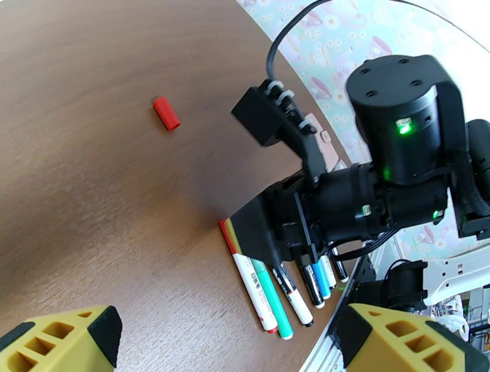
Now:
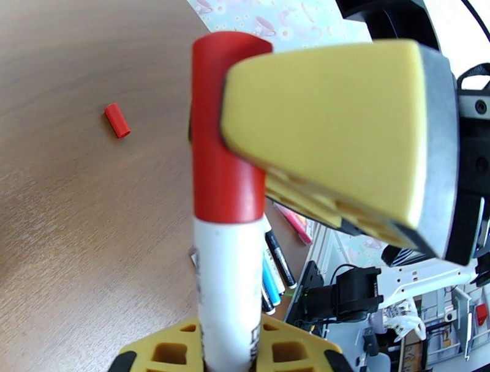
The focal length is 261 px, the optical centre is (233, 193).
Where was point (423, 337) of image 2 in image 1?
[466, 339]
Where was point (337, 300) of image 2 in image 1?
[386, 294]
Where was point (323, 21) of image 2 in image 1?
[367, 8]
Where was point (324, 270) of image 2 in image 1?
[377, 264]
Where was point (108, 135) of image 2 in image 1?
[158, 128]
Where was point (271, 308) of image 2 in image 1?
[321, 301]
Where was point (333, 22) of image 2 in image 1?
[376, 8]
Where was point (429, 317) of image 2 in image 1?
[474, 318]
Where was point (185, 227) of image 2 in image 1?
hidden
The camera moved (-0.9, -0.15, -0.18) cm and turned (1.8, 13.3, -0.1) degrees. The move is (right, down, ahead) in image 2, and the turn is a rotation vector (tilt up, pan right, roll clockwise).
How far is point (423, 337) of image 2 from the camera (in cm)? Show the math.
Match in image 1: (466, 339)
Lens distortion: too large to triangulate
Estimated depth ≈ 55.1 cm
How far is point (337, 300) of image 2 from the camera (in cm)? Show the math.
Match in image 1: (386, 294)
Lens distortion: too large to triangulate
Estimated depth ≈ 36.3 cm
